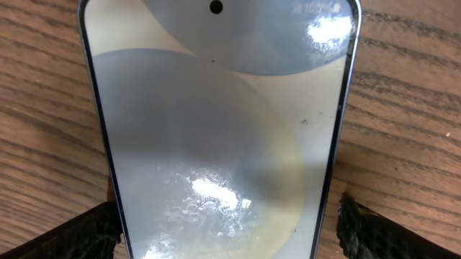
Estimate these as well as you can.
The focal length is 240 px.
[request] pointing at the phone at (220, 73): required horizontal and vertical move
Answer in cm. Roughly is fine.
[reply] 0 cm to the left, 6 cm up
